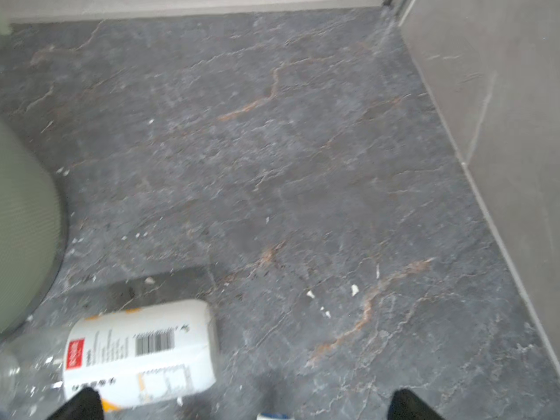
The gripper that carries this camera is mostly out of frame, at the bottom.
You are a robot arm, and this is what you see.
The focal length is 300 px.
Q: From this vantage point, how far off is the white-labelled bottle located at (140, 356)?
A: 20.8 cm
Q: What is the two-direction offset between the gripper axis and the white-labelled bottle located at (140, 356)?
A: 7.9 cm left, then 7.8 cm down
